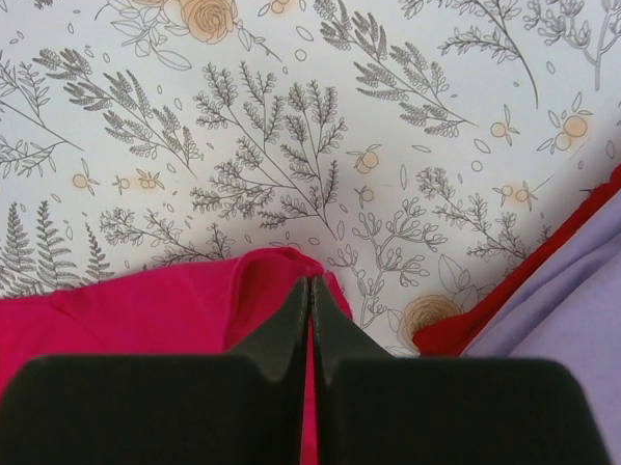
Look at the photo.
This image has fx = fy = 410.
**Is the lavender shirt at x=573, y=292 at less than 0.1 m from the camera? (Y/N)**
N.

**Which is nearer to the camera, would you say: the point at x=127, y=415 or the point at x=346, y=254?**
point at x=127, y=415

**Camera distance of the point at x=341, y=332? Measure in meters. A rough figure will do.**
0.09

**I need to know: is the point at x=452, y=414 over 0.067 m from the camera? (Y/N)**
N.

